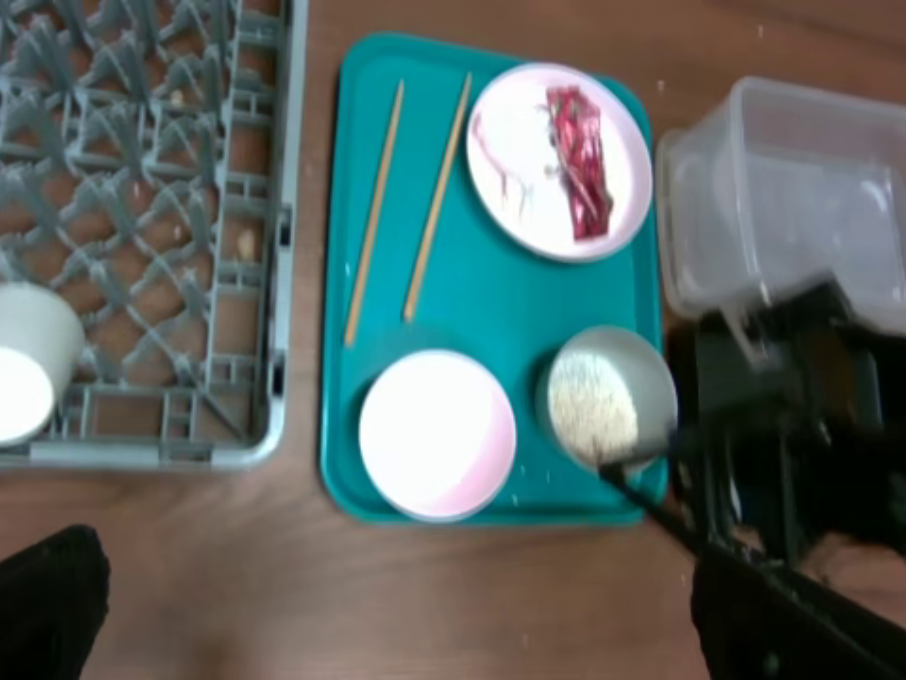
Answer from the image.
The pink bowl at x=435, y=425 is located 38.0 cm from the end effector's fingertips.
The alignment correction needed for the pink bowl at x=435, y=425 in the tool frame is 2.5 cm right and 19.4 cm down.
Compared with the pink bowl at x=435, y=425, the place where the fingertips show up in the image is lower.
